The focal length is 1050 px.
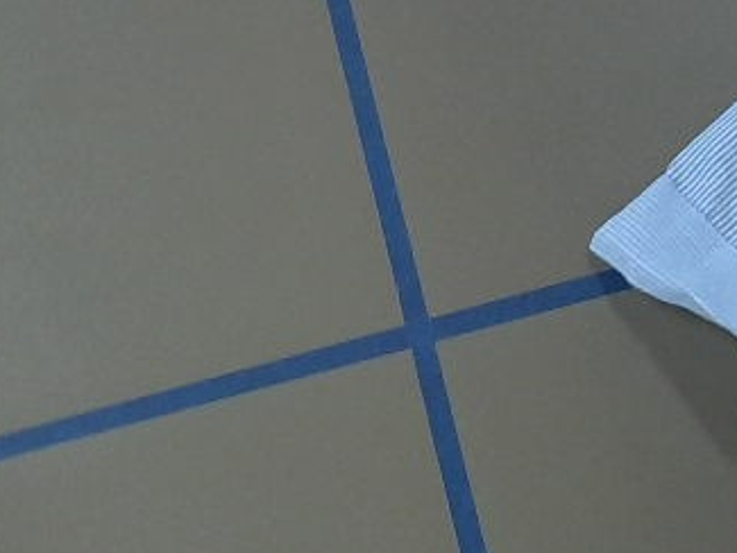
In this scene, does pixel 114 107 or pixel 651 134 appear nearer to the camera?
pixel 651 134

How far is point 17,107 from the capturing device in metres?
0.480

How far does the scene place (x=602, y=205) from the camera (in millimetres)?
426

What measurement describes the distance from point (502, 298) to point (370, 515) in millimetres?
101

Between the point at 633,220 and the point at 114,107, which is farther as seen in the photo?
the point at 114,107

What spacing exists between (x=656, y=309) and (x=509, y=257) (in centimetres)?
6.3

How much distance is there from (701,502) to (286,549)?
0.534ft

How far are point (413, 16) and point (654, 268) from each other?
0.151m

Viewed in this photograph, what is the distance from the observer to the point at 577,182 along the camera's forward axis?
0.429 m

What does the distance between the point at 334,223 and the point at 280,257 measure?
0.027 metres

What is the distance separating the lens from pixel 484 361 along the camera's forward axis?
41.9cm

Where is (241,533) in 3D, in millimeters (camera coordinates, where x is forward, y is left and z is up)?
(420, 50, -103)

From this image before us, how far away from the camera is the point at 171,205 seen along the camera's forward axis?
1.501 ft

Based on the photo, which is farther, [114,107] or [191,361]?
[114,107]

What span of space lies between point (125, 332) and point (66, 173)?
77 millimetres

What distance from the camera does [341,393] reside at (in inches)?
16.77

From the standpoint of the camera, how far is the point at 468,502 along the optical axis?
1.335 ft

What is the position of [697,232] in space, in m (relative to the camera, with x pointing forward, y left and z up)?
(0.412, -0.130, 0.018)

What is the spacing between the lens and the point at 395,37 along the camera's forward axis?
1.501 feet

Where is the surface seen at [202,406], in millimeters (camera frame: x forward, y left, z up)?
(435, 67, -53)

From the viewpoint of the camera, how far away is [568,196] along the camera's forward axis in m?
0.429
